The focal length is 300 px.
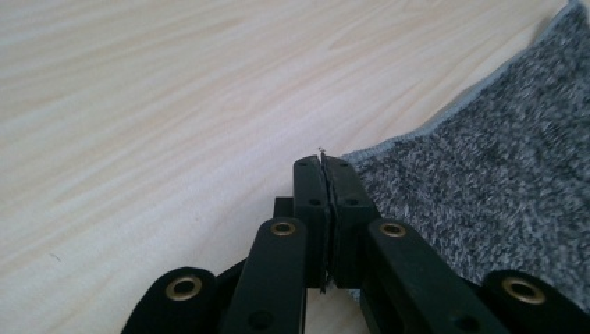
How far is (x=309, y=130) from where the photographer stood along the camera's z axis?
0.175m

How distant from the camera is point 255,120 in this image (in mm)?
176

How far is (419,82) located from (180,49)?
158mm

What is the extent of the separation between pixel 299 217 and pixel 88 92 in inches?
6.48

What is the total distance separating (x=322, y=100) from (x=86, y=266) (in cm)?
14.9

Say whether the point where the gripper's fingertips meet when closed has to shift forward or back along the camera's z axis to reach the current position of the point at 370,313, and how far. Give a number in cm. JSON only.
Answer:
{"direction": "back", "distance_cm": 3.8}

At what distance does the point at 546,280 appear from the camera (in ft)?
0.451

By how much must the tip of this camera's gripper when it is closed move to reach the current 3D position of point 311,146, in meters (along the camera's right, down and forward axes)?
(-0.001, -0.019, 0.057)

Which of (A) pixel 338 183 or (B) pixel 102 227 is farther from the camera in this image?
(B) pixel 102 227

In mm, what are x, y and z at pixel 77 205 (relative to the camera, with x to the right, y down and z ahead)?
(-107, 19, 148)

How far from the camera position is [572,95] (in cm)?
19.5

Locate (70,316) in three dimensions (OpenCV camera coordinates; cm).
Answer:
(-9.5, 6.3, 12.7)

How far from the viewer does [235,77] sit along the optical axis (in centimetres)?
18.9

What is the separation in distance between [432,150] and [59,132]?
20.8 centimetres

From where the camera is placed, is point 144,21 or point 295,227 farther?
point 144,21

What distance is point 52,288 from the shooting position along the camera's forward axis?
0.131 meters

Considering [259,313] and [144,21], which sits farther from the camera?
[144,21]

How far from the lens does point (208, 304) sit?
57 mm

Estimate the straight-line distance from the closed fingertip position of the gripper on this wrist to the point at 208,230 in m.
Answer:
0.066

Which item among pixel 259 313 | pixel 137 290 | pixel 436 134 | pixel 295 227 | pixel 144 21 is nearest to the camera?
pixel 259 313

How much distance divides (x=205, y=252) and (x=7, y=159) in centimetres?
11.7

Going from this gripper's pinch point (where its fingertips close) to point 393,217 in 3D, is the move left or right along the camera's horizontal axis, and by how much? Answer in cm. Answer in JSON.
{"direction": "right", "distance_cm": 4.0}

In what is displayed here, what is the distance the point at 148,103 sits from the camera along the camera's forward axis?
17.6 cm

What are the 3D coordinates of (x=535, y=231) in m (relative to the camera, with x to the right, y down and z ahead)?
(0.124, 0.033, 0.155)

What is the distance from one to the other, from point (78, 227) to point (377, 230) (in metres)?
0.142

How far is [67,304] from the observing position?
0.129m

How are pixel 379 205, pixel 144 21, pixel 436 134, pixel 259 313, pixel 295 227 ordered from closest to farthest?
pixel 259 313, pixel 295 227, pixel 379 205, pixel 436 134, pixel 144 21
